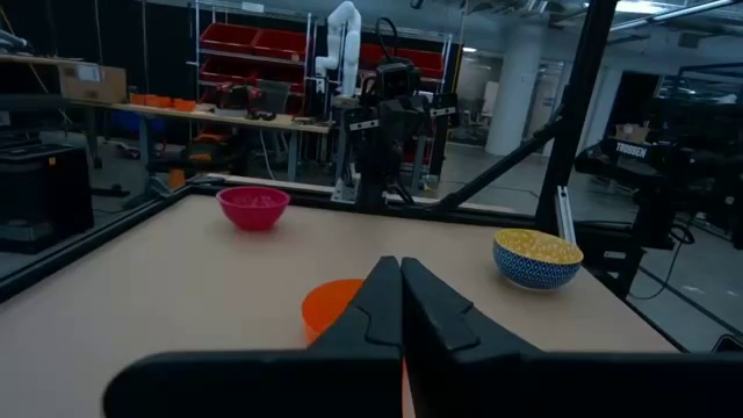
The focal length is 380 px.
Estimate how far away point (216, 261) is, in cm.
51.5
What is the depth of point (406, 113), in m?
0.548
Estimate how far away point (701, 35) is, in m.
4.405
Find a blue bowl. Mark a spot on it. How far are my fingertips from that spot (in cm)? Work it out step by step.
Where the fingertips would meet: at (409, 278), depth ≈ 11.0 cm
Blue bowl: at (529, 259), depth ≈ 50.9 cm
Ahead = object depth − fingertip depth = 50.9 − 11.0 = 39.9 cm
Right of the fingertips ≈ 20.2 cm
Down from the fingertips ≈ 4.5 cm
Distance = √(ahead² + right² + down²) = √(39.9² + 20.2² + 4.5²) = 44.9 cm
